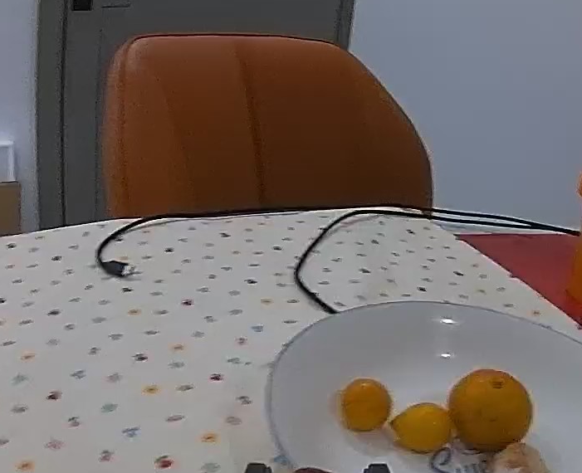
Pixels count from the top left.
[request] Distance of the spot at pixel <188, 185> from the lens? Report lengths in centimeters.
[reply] Close to 63.2 centimeters.
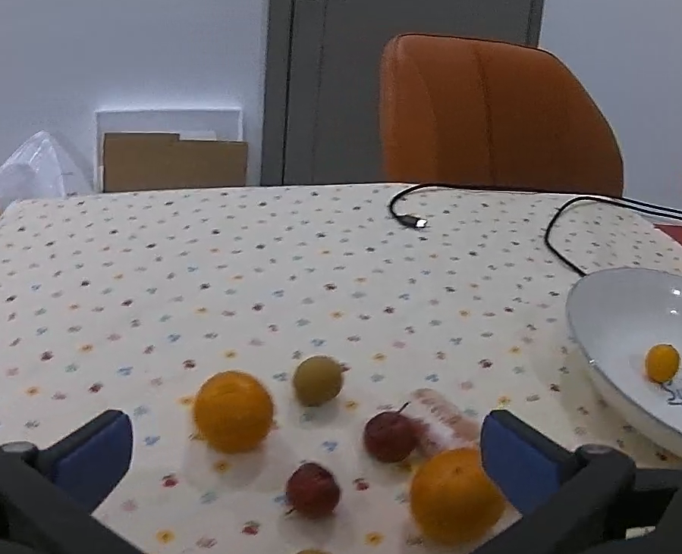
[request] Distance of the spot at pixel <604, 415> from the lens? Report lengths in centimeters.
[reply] Close to 30.2 centimeters.
